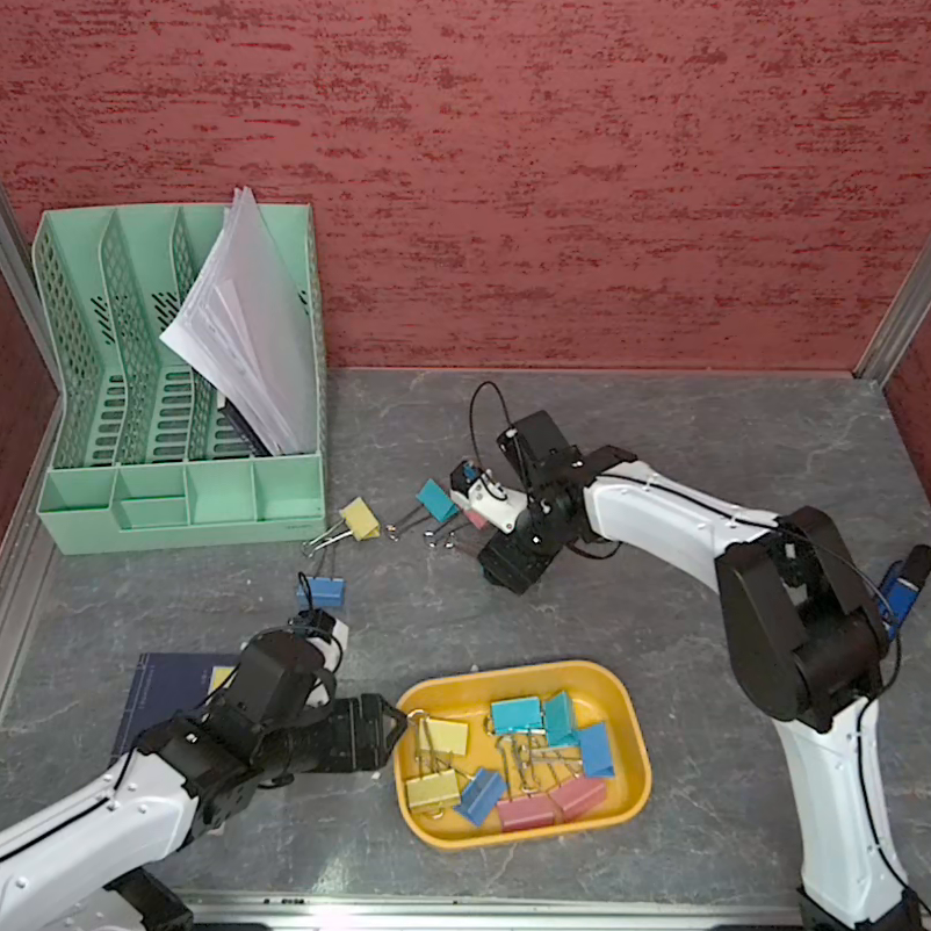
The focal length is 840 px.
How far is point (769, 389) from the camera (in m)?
1.227
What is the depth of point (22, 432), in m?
1.156
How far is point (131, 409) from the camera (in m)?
1.088
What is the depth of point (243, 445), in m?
0.999
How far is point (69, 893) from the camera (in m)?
0.510
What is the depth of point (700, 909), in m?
0.807
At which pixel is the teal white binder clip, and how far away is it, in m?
(510, 717), 0.891 m
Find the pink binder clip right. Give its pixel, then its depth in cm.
(579, 798), 83.1 cm
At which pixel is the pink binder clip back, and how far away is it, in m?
(535, 810), 0.845 m
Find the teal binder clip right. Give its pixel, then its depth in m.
(561, 709), 0.886 m
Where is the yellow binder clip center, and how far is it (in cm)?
(427, 788), 83.5 cm
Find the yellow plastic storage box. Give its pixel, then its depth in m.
(520, 755), 0.878 m
